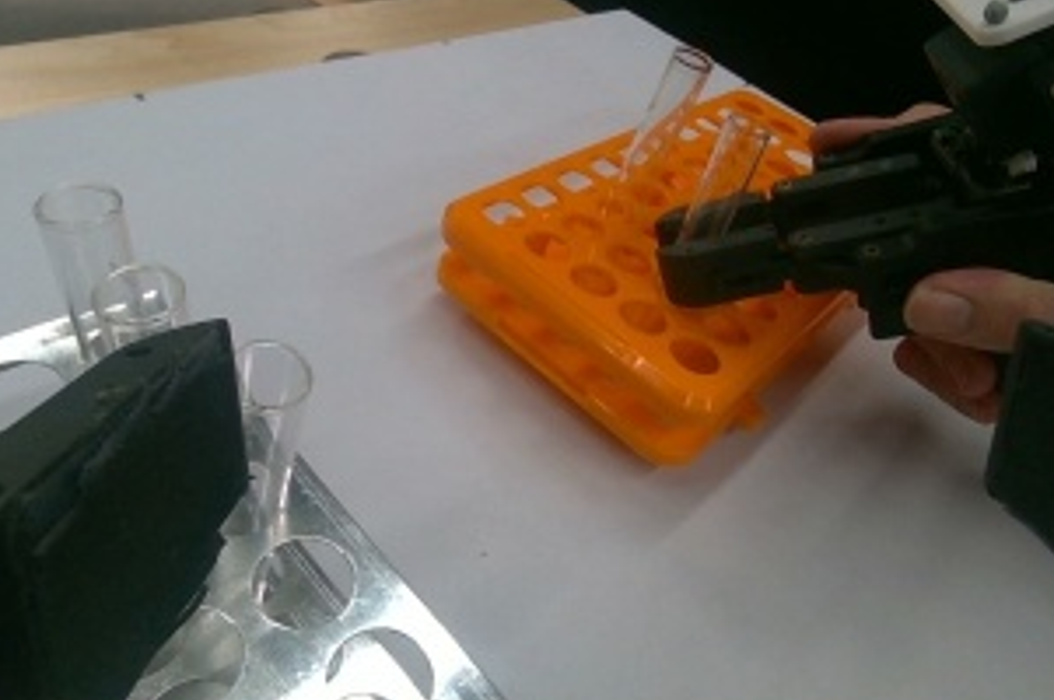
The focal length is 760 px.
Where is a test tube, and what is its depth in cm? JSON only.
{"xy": [78, 208], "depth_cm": 14.4}
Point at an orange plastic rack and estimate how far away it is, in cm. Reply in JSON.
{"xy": [663, 365], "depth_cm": 24.5}
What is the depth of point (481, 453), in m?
0.26
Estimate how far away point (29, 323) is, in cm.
25.5
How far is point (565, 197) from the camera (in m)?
0.30
